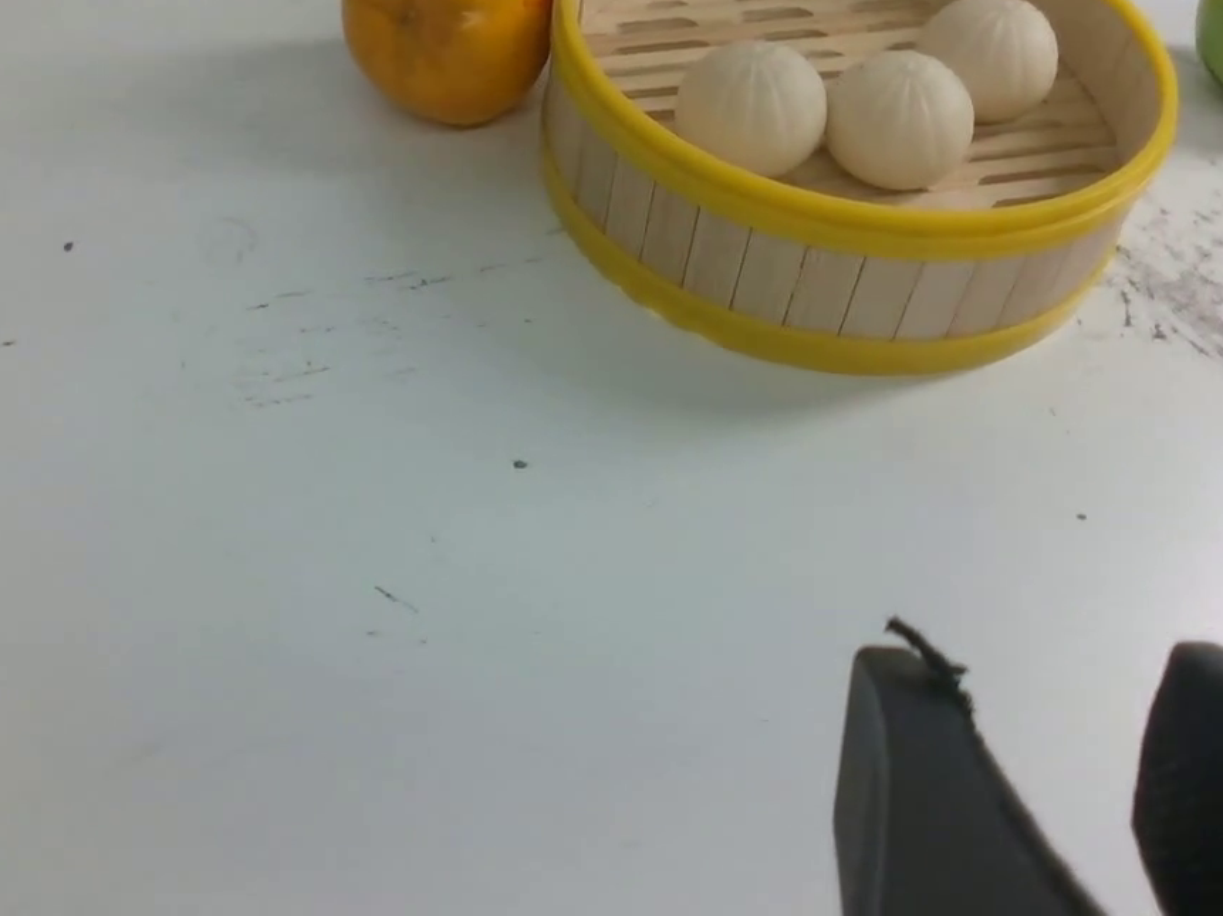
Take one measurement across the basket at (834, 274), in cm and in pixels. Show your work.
Actual span ≈ 20.8 cm
Edge pixels: (543, 133), (1173, 133)
Apparent span = 1173 - 543 = 630 px
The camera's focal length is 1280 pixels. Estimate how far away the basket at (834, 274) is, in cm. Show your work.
Distance = focal length · actual span / apparent span = 1280 · 20.8 / 630 = 42.3 cm
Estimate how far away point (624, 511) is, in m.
0.389
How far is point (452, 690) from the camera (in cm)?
34.3
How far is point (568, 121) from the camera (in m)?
0.439
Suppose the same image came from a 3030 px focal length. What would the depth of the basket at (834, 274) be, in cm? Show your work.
Distance = focal length · actual span / apparent span = 3030 · 20.8 / 630 = 100.0 cm
